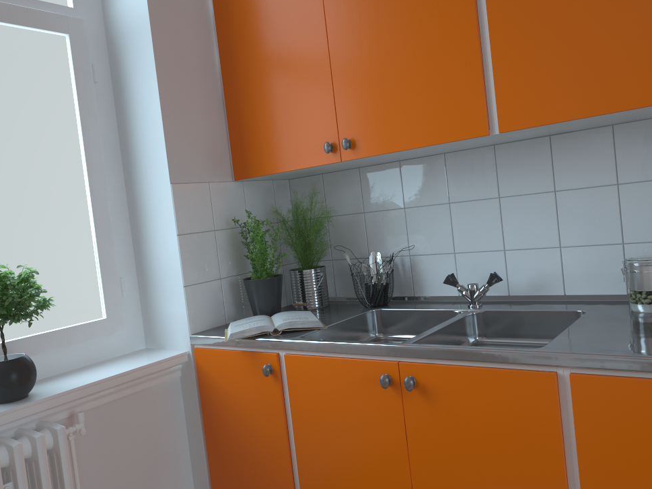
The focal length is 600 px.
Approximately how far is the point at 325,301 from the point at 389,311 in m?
0.31

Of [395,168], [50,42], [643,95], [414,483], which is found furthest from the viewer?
[395,168]

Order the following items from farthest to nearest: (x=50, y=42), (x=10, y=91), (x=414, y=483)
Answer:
(x=50, y=42), (x=10, y=91), (x=414, y=483)

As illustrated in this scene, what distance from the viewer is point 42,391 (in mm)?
1783

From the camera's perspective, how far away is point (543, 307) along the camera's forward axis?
1.94m

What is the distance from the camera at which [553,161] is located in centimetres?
200

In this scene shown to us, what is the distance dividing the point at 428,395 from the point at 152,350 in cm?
113

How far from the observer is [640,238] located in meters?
1.87

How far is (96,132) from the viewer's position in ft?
7.07

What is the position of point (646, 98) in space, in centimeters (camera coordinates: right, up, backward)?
(79, 36, -151)

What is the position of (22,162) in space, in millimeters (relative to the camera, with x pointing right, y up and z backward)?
(-1005, 272, -1935)

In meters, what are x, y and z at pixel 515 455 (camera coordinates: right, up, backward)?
(0.46, -0.51, -1.48)

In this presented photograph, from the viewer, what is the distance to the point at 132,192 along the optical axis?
225cm

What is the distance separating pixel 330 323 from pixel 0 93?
1327mm

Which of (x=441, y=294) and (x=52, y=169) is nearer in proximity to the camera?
(x=52, y=169)

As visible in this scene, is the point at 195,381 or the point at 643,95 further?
the point at 195,381

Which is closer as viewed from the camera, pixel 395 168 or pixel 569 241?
pixel 569 241

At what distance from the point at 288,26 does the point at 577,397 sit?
1.52m

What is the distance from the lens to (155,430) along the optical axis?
2095 millimetres

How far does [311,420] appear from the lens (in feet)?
6.06

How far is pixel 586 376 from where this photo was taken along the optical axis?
4.46 feet

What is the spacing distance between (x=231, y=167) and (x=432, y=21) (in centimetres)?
97

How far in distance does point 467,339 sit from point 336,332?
437mm
